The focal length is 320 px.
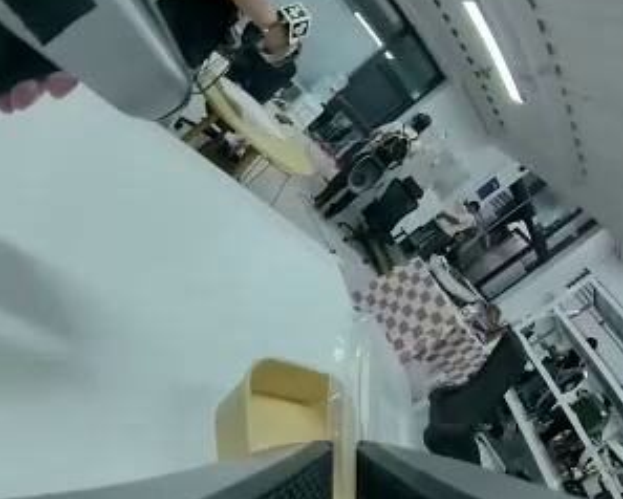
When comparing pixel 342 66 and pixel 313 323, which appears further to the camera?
pixel 342 66

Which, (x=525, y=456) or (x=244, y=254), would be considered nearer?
(x=244, y=254)

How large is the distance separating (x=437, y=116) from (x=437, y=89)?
1.363 ft

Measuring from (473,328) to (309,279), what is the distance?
1.71 m

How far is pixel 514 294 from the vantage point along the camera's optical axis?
5756 mm

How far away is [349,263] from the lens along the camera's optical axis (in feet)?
11.93

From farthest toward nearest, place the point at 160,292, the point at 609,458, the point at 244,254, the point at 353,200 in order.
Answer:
the point at 353,200, the point at 609,458, the point at 244,254, the point at 160,292

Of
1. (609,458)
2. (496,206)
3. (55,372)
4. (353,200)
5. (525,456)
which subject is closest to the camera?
(55,372)

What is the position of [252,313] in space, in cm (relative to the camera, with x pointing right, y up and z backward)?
(-6.2, -6.6, -32.7)

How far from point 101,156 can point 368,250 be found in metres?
4.36

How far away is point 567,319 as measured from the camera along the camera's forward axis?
2.30m

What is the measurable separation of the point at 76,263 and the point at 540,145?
17.433ft

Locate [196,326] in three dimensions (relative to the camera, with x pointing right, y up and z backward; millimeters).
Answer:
(-99, -63, -260)

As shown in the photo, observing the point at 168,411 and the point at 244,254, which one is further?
the point at 244,254

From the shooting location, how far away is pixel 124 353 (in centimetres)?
19.7

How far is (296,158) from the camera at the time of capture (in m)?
1.34

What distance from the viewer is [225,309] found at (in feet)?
0.99

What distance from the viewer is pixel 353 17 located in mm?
4233

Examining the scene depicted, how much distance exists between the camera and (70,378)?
159 millimetres

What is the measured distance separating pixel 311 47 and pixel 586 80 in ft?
11.85

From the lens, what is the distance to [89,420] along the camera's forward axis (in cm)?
15.0

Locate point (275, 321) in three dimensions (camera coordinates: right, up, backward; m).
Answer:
(-0.041, -0.080, -0.349)

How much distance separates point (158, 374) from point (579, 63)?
3.63 m
